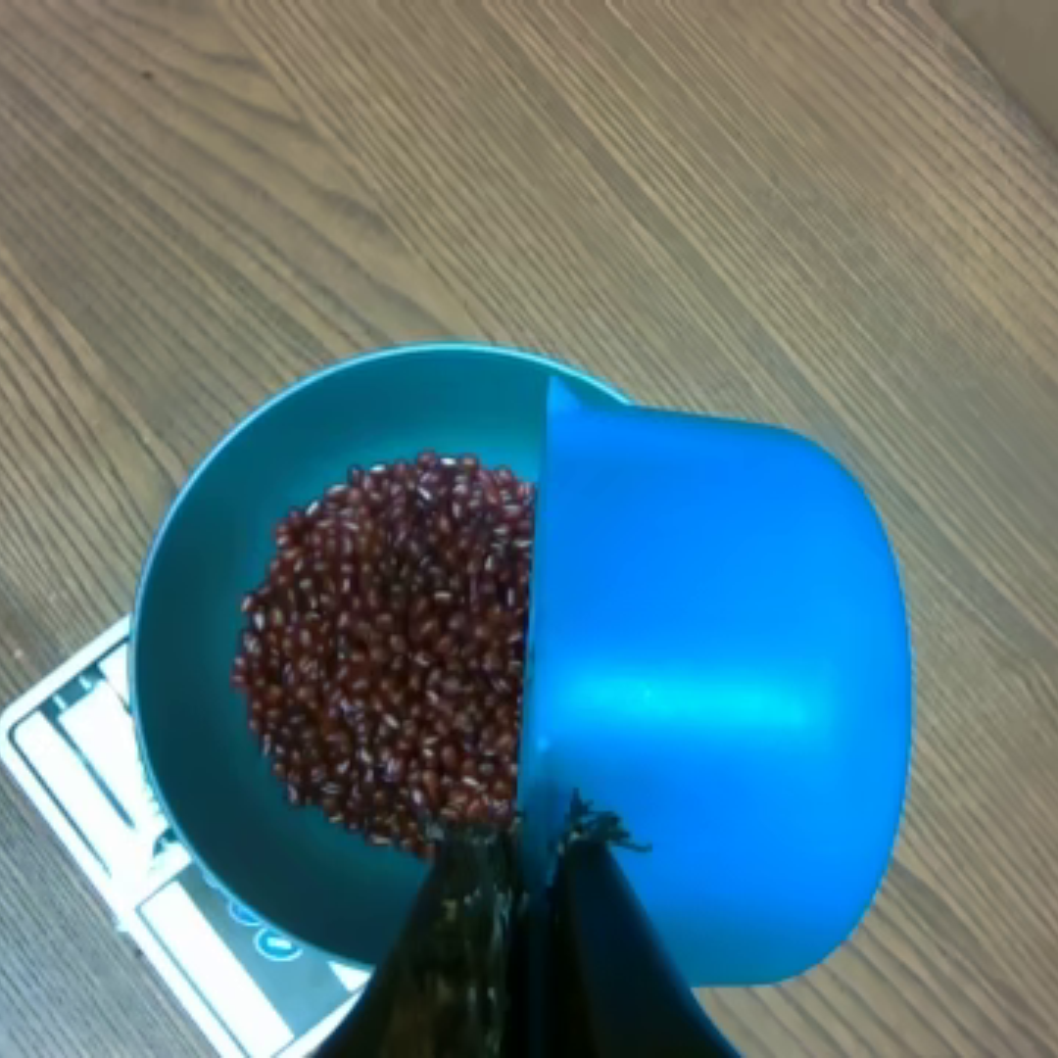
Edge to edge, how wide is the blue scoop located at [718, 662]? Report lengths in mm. Close to 40 mm.
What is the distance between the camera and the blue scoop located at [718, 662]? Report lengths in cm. I'd estimate 9.7 cm.
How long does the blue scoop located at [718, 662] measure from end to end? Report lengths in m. Roughly 0.065 m at its longest.
